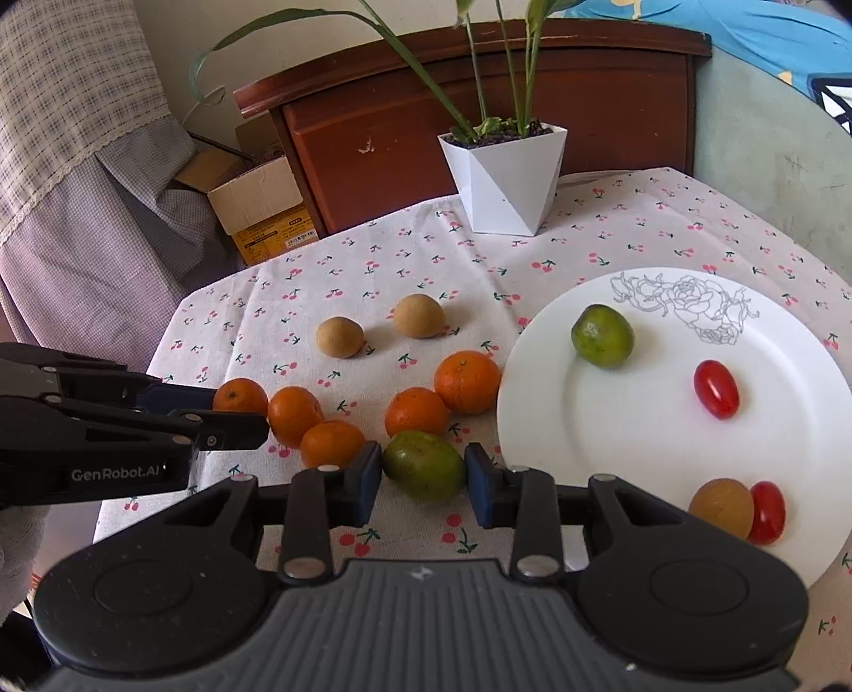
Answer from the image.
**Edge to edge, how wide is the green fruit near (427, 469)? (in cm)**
3.0

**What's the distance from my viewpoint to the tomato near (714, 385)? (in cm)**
14.4

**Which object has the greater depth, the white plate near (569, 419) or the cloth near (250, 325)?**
cloth

